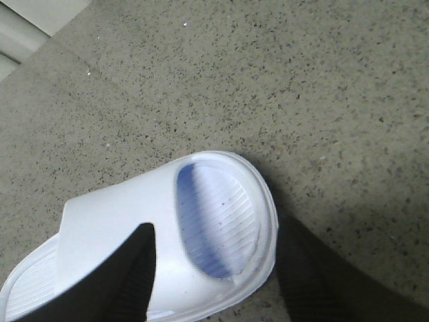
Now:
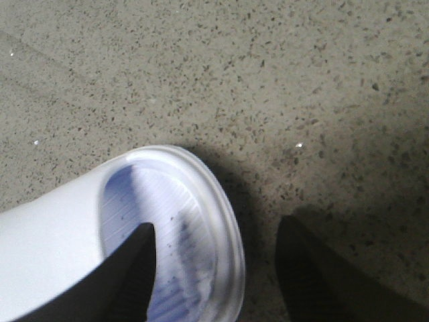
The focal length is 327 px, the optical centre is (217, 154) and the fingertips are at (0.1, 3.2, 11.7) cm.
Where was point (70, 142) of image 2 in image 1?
[138, 146]
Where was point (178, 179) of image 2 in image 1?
[231, 174]
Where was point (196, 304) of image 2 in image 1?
[240, 262]
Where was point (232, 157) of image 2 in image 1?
[271, 164]
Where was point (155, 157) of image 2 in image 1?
[214, 158]
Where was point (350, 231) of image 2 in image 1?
[357, 220]
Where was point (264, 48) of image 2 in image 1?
[300, 85]
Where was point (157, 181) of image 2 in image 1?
[213, 176]
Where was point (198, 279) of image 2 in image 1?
[242, 245]
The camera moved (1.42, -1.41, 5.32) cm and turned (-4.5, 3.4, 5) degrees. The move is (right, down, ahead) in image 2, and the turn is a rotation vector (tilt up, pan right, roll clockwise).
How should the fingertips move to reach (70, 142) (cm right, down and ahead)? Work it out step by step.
In image 1: (138, 146)
Lens distortion: small
Corrected for the turn = (138, 146) rotated by (4.5, -3.4, -5) degrees = (115, 128)
Parallax in x = 115 - 70 = 45 px
Pixels from centre = 115 - 217 = -102 px
Depth = (focal length * move right - pixels from centre * move ahead) / parallax = (327 * 1.42 - (-102) * 5.32) / 45 = (464.34 - (-542.64)) / 45 = 1006.98 / 45 = 22.4 cm
Right of the camera ≈ -9.9 cm
Down from the camera ≈ -0.8 cm
Offset = (right, down, depth) - fingertips = (-9.9, -0.8, 22.4) - (0.1, 3.2, 11.7) = (-10.0, -4.0, 10.7) cm
Would closing now pinch that exact spot? no
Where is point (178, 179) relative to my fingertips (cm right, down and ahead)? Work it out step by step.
In image 1: (231, 174)
Lens distortion: small
Corrected for the turn = (231, 174) rotated by (4.5, -3.4, -5) degrees = (212, 148)
Parallax in x = 212 - 178 = 34 px
Pixels from centre = 212 - 217 = -5 px
Depth = (focal length * move right - pixels from centre * move ahead) / parallax = (327 * 1.42 - (-5) * 5.32) / 34 = (464.34 - (-26.6)) / 34 = 490.94 / 34 = 14.4 cm
Right of the camera = (x - centre x) * depth / focal length = (178 - 217) * 14.4 / 327 = -1.7 cm
Down from the camera = (y - centre y) * depth / focal length = (179 - 154) * 14.4 / 327 = 1.1 cm
Offset = (right, down, depth) - fingertips = (-1.7, 1.1, 14.4) - (0.1, 3.2, 11.7) = (-1.8, -2.1, 2.7) cm
Would closing now pinch that exact spot? no
